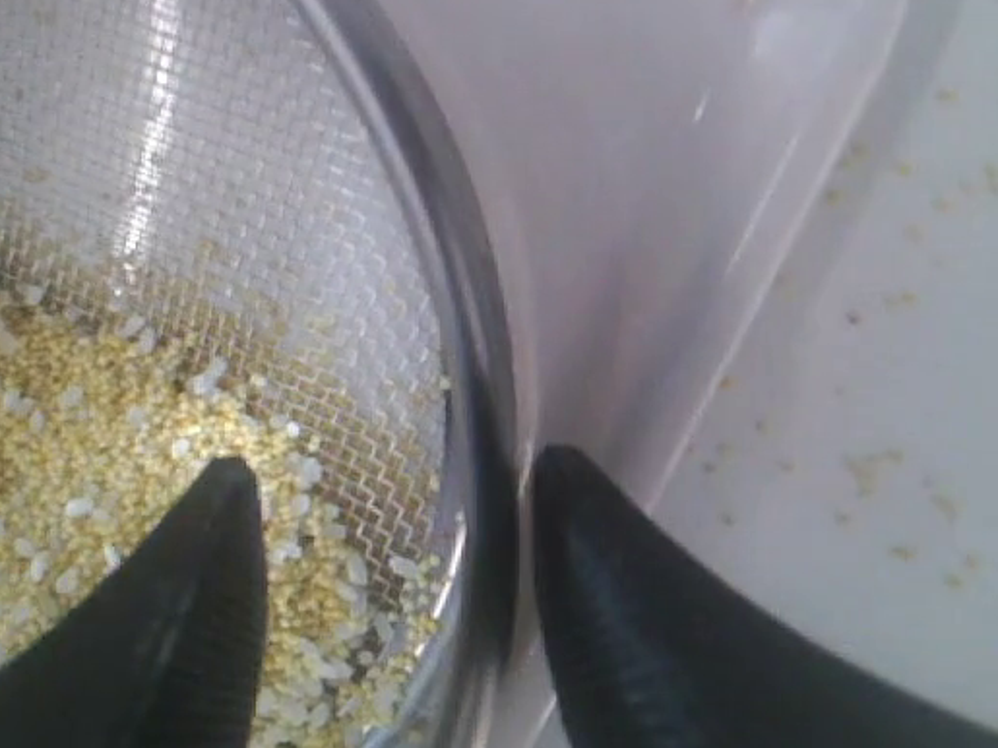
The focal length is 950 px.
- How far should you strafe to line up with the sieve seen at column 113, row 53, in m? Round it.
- left by 0.04 meters
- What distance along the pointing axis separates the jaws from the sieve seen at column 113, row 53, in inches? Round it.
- 2 inches
